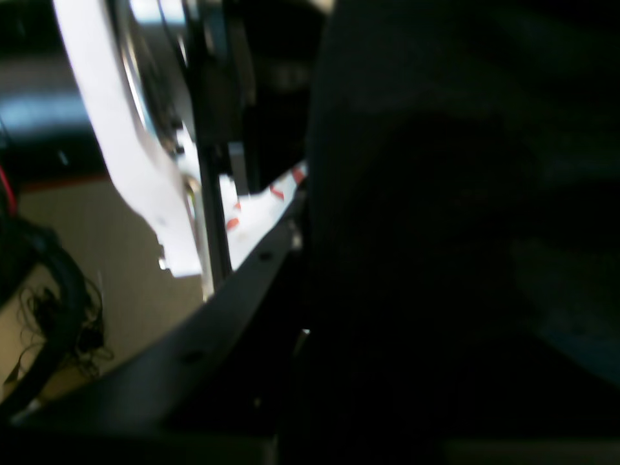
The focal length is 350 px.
How far does the point at 252,294 lie from the point of view of this shot in cm?
7.6 cm.
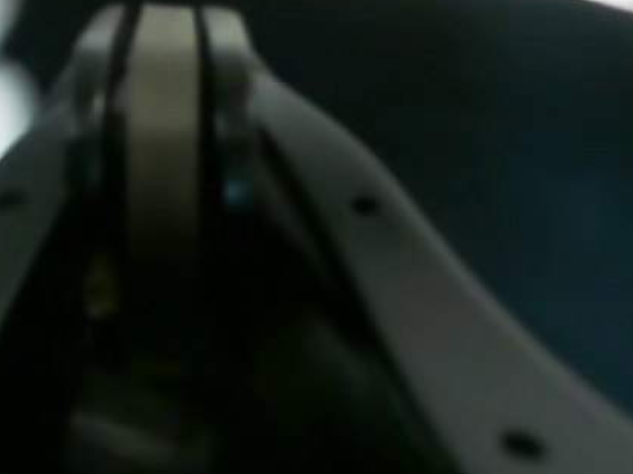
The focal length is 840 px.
How far does the point at 430,134 lie from the point of view of this shot in cm?
20.1 cm.
